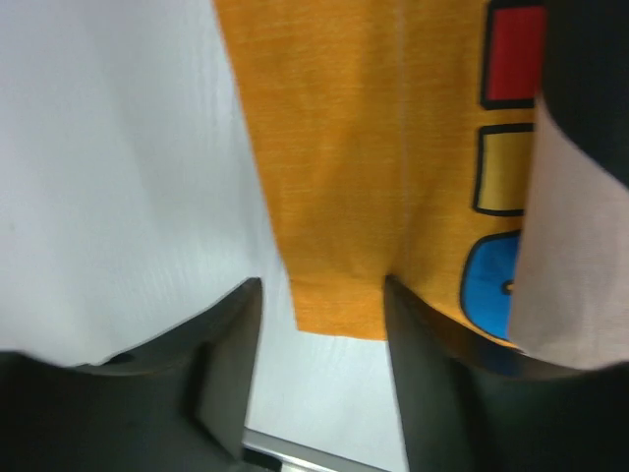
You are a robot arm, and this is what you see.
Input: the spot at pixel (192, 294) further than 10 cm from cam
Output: Yep.
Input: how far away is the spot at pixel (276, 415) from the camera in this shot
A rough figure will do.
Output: 26 cm.
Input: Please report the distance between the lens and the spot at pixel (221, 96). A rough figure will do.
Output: 11 cm.
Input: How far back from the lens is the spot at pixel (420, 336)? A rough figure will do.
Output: 9 cm.
